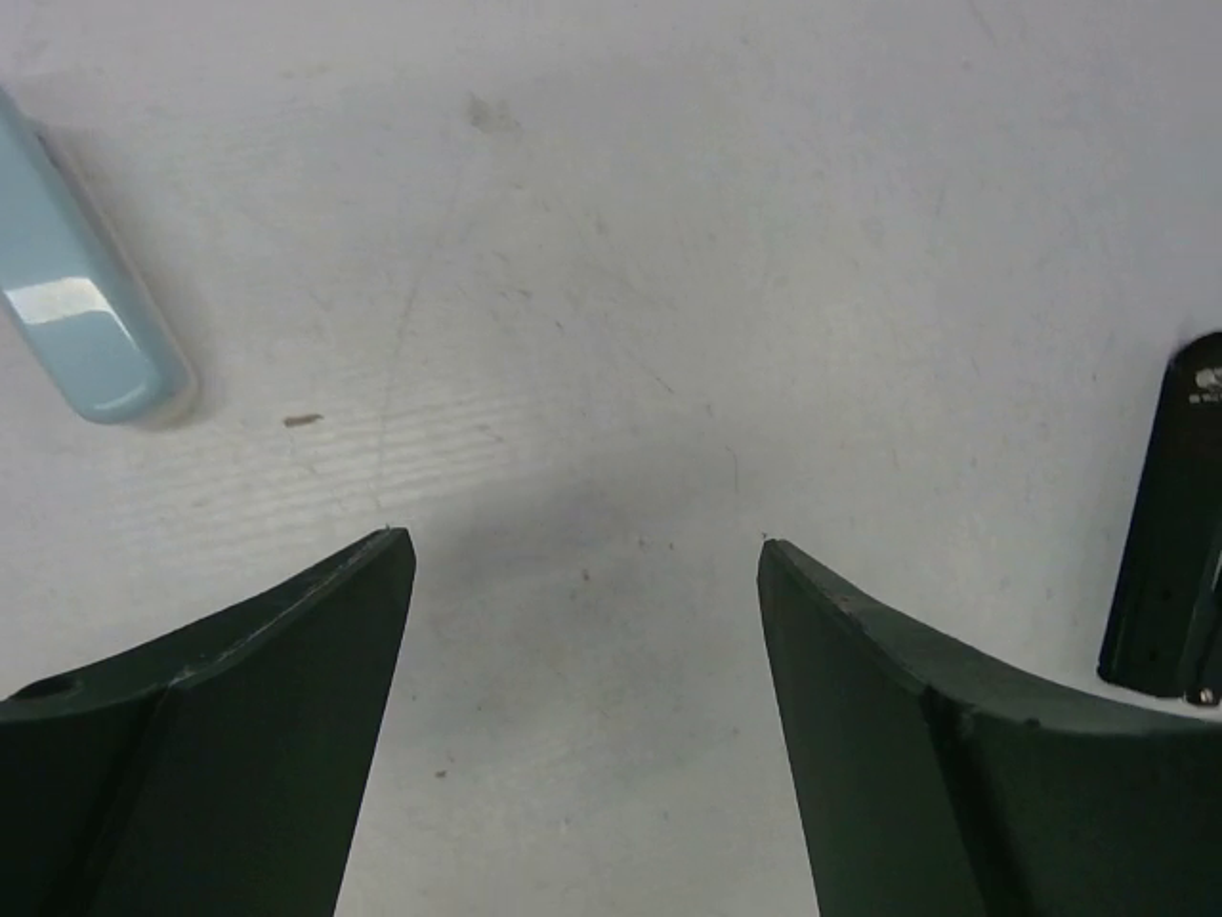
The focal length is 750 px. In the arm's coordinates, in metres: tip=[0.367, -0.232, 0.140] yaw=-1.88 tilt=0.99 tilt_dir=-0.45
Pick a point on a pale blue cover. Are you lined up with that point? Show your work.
Pale blue cover: pixel (83, 314)
Spot straight below the gripper: (524, 545)
Gap right in the image ≈ -0.129 m
Gap up in the image ≈ 0.064 m
Image right, in the arm's axes = (cos(yaw), sin(yaw)) = (cos(-1.88), sin(-1.88)) = (-0.304, -0.953)
Image up, in the arm's axes = (-sin(yaw), cos(yaw)) = (0.953, -0.304)
Move = gap right · image right + gap up · image up = -0.129 · (-0.304, -0.953) + 0.064 · (0.953, -0.304) = (0.100, 0.103) m
Target = tip + move = (0.367, -0.232) + (0.100, 0.103) = (0.467, -0.129) m
Length of the move = √(0.100² + 0.103²) = 0.144 m
Lined up (within 0.02 m)? 0.144 ≥ 0.02, so no
